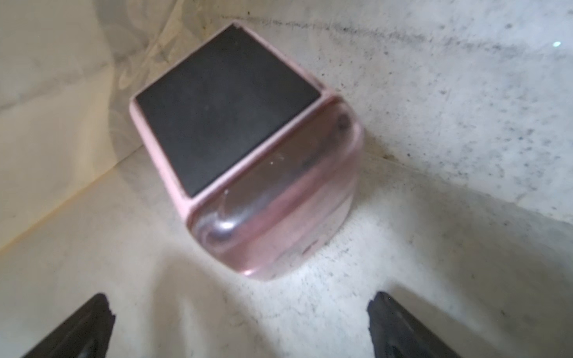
What is the true 3D distance from the spot at pixel (338, 291) to the spot at pixel (539, 39)? Answer in centimeters. Just the number. 12.1
what depth is the spot at pixel (204, 323) at
Answer in centimeters. Just the number. 11.4
How far does the spot at pixel (458, 272) lie from the point of view of this shot? Answer in centimeters. Just the number. 12.7
Along the viewing direction, how far away is the spot at pixel (539, 39)? Answer in centimeters. Just the number. 11.5
How much distance lies between the spot at pixel (502, 74) and the spot at pixel (541, 57), point to point? Answer in centimeters. Just the number. 1.2
How far back from the lens is the spot at pixel (502, 74)? Answer in centimeters. Just the number. 12.6
